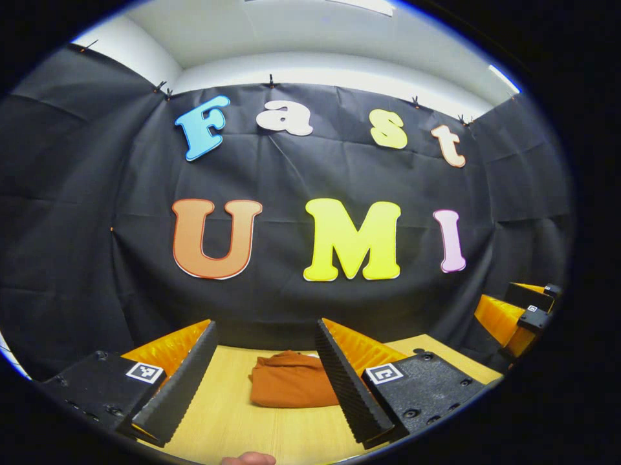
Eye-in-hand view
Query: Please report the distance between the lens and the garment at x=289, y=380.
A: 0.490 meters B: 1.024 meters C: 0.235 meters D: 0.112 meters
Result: A: 0.490 meters
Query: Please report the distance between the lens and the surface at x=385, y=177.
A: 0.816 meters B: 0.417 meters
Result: A: 0.816 meters
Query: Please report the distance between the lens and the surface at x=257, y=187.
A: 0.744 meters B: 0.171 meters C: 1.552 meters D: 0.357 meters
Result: A: 0.744 meters
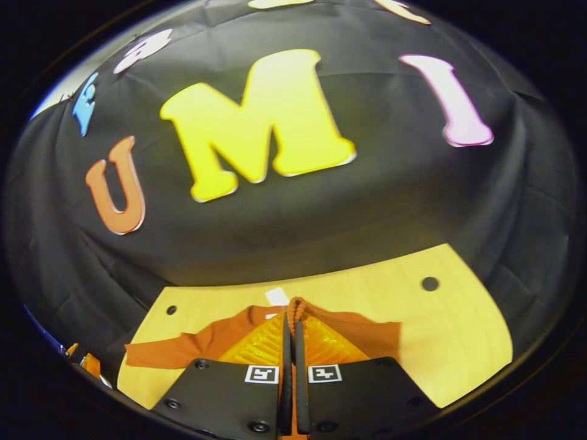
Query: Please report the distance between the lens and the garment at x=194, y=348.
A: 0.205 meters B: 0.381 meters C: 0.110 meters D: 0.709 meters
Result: B: 0.381 meters
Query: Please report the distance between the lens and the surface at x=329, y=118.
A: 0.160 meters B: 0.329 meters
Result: B: 0.329 meters
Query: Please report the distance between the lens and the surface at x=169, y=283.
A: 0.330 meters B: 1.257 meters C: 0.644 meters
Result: C: 0.644 meters
